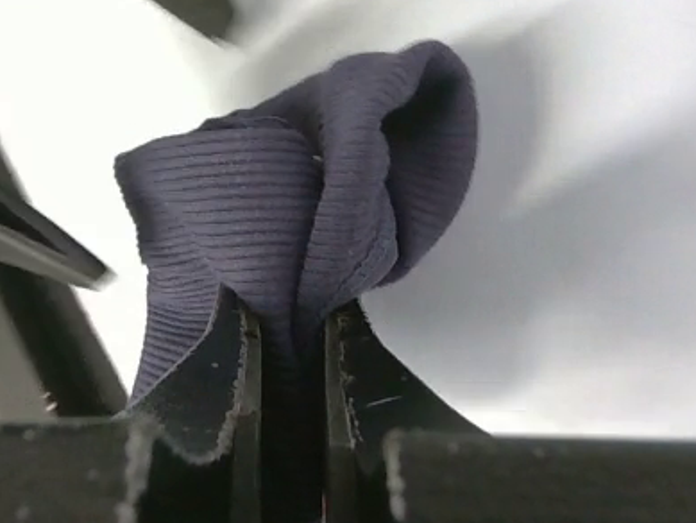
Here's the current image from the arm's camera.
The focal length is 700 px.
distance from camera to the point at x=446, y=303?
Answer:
18.1 centimeters.
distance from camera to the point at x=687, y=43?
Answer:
14.3 centimeters.
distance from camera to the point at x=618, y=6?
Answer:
14.7 centimeters.
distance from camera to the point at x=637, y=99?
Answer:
15.0 centimeters.
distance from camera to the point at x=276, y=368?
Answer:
12.1 centimeters.
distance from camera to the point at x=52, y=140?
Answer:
23.6 centimeters.
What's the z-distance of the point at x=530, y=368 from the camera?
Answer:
17.5 centimeters.
